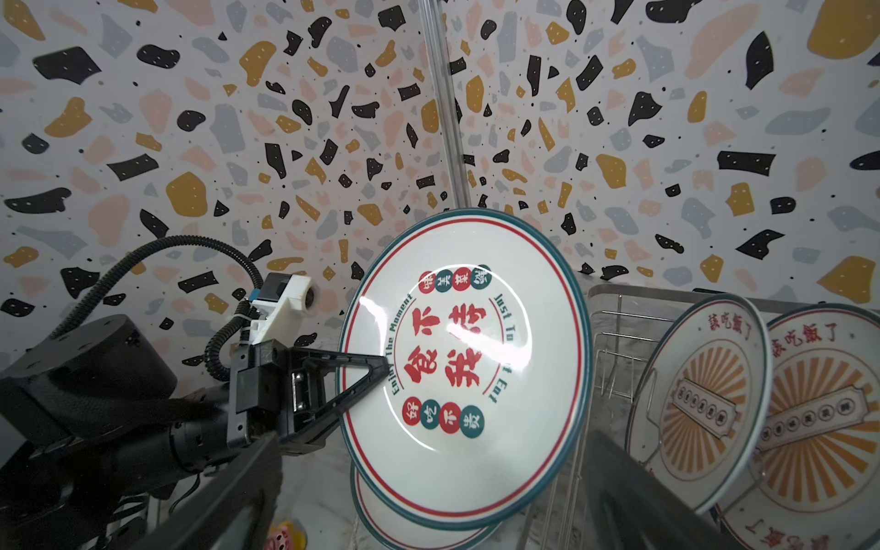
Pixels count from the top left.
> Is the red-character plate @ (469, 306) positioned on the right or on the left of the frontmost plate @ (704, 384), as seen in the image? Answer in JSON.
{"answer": "left"}
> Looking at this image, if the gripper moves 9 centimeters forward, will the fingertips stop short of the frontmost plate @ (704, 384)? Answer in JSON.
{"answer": true}
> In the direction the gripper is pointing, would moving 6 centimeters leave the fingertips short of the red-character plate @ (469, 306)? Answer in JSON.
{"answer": true}
